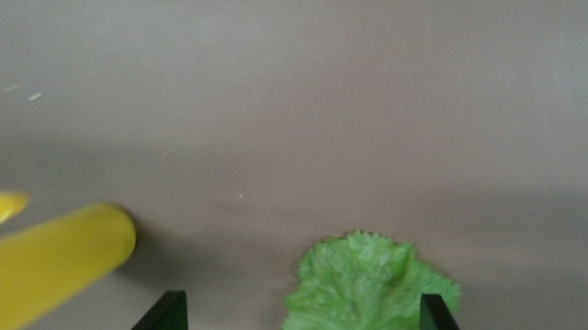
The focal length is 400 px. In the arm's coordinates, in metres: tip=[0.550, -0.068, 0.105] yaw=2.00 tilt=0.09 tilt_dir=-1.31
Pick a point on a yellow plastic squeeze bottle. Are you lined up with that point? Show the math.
Yellow plastic squeeze bottle: pixel (53, 258)
Going straight down, the gripper lands at: (329, 228)
Error right in the image ≈ -0.142 m
Error up in the image ≈ 0.002 m
Image right, in the arm's axes = (cos(yaw), sin(yaw)) = (cos(2.00), sin(2.00)) = (-0.416, 0.909)
Image up, in the arm's axes = (-sin(yaw), cos(yaw)) = (-0.909, -0.416)
Move = error right × image right + error up × image up = -0.142 × (-0.416, 0.909) + 0.002 × (-0.909, -0.416) = (0.057, -0.130) m
New position = tip + move = (0.550, -0.068) + (0.057, -0.130) = (0.607, -0.198) m
Distance to move = √(0.057² + (-0.130)²) = 0.142 m
Lined up (within 0.02 m)? 0.142 ≥ 0.02, so no
